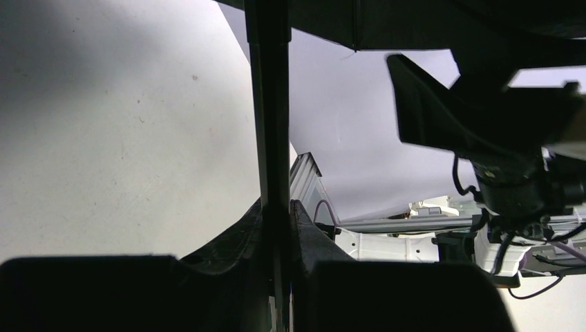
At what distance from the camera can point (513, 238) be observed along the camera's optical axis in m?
0.32

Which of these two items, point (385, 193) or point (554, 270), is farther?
point (385, 193)

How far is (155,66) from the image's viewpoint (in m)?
0.48

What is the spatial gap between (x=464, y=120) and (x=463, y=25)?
0.320ft

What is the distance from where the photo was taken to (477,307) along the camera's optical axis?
31 millimetres

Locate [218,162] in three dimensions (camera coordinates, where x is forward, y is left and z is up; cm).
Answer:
(56.8, 13.8, 1.5)

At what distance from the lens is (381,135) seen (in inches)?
30.26

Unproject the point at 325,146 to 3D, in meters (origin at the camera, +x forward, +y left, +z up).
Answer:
(0.842, -0.097, 0.064)

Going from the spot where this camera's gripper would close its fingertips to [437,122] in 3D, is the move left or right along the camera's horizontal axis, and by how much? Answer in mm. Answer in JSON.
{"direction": "right", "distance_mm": 125}

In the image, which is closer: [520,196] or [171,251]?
[520,196]

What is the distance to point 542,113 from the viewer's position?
8.78 inches

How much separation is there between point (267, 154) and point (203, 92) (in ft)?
1.68

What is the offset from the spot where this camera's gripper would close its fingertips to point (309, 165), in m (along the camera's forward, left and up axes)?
(0.723, -0.057, 0.029)

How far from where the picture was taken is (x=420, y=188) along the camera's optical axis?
2.790 feet

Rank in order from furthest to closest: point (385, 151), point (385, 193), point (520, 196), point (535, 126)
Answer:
1. point (385, 193)
2. point (385, 151)
3. point (520, 196)
4. point (535, 126)

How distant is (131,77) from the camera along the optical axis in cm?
44.0

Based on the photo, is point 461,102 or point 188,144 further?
point 188,144

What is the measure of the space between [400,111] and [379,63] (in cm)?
44.2

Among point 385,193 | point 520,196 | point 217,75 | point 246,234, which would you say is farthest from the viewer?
point 385,193

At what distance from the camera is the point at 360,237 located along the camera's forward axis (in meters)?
0.59

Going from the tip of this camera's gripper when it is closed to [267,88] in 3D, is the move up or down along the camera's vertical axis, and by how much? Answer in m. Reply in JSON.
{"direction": "up", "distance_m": 0.039}

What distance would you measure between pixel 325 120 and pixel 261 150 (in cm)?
70.9

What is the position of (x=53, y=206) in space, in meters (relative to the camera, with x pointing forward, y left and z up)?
(0.336, 0.271, -0.042)

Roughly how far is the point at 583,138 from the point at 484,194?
107mm

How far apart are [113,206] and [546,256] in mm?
832

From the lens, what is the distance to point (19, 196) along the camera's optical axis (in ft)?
1.03

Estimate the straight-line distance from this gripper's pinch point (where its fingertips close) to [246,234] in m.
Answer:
0.06
